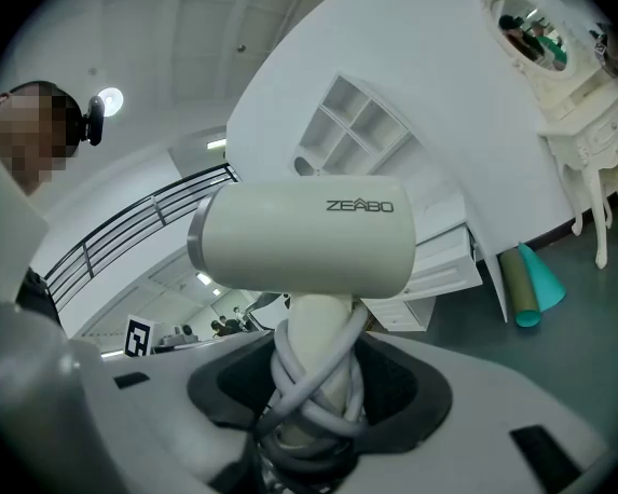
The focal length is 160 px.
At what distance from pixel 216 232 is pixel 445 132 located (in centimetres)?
139.2

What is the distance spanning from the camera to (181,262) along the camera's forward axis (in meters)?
2.712

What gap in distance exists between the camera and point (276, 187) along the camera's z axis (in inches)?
3.69

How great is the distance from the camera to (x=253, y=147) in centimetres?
222.0

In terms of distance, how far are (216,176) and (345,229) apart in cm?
376.5

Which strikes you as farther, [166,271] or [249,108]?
[166,271]

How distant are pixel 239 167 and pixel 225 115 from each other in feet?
5.702

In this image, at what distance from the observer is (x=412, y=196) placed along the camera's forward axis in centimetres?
116.5

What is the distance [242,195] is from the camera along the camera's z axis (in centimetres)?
9.4

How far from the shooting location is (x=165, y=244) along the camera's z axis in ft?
6.634

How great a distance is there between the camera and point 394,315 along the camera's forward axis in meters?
1.155

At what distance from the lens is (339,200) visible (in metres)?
0.083

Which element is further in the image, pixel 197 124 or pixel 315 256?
pixel 197 124

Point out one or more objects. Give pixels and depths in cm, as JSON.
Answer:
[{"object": "cream hair dryer", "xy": [305, 241], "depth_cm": 8.0}]

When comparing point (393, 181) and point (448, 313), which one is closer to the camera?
point (393, 181)

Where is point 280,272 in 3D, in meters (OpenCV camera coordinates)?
(-0.015, 0.014, 0.086)

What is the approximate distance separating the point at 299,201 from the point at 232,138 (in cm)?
337.8

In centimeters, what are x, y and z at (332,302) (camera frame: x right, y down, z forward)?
(1.3, 3.2, 8.9)
